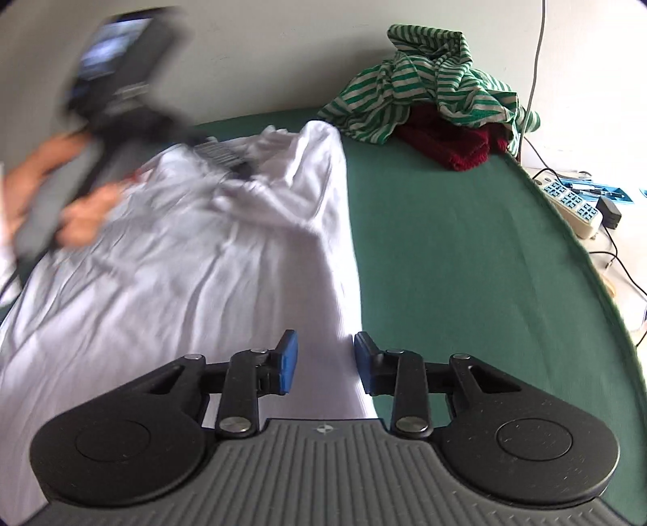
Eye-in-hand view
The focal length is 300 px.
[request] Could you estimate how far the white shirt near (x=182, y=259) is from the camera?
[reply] 24.2 cm
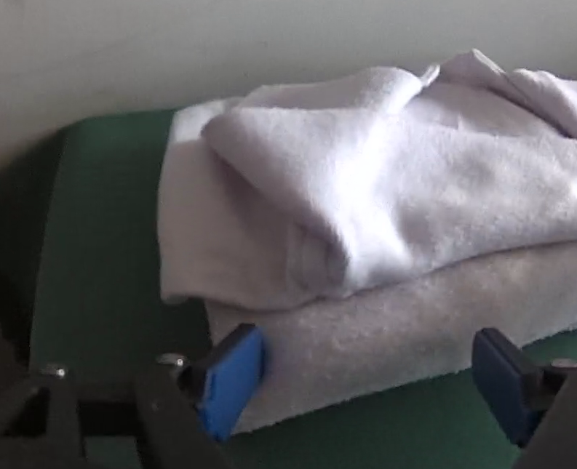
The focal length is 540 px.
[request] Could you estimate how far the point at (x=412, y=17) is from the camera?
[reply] 27.6 cm
